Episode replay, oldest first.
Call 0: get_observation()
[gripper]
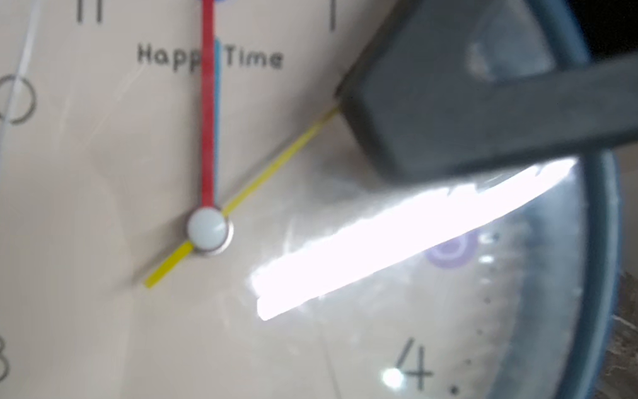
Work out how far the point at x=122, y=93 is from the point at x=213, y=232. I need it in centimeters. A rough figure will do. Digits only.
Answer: 3
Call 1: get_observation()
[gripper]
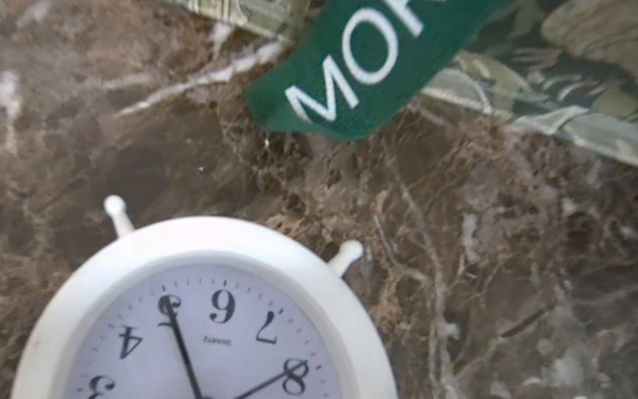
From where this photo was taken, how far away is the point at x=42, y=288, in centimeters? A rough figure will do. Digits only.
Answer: 11
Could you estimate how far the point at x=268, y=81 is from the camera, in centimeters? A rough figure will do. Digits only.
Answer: 15
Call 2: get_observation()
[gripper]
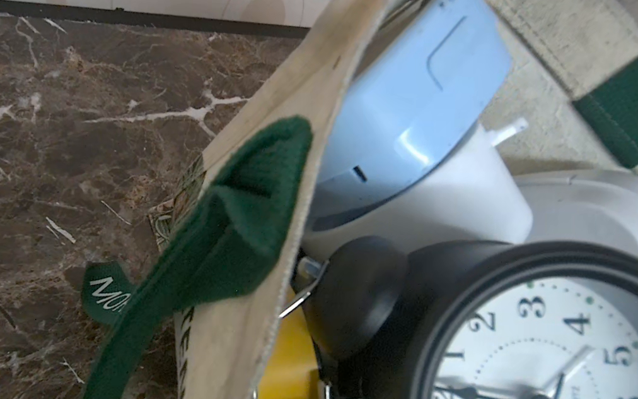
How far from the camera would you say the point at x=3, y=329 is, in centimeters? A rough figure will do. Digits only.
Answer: 22
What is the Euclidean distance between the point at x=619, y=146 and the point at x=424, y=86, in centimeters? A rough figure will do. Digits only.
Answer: 13
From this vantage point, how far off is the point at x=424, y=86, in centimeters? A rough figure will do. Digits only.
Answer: 15
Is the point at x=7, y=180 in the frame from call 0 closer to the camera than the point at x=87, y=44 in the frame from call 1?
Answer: yes
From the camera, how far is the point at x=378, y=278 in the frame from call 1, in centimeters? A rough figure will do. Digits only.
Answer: 15
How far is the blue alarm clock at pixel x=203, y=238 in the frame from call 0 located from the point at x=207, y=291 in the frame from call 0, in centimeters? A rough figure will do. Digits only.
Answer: 1
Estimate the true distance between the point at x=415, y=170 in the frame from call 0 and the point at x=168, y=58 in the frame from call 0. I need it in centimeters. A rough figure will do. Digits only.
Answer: 5
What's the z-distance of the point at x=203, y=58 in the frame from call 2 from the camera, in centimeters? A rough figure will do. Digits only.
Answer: 41
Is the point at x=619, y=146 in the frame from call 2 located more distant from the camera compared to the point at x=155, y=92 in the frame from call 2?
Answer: no
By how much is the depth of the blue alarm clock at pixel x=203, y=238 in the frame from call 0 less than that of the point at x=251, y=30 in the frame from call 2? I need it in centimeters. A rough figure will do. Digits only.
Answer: 40
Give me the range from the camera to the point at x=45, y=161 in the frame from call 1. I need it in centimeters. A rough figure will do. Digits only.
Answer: 12
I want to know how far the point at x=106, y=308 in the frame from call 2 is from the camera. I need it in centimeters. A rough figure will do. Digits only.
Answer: 25
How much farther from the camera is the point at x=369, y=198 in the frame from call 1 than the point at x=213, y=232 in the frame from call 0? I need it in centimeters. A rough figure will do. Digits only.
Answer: 8
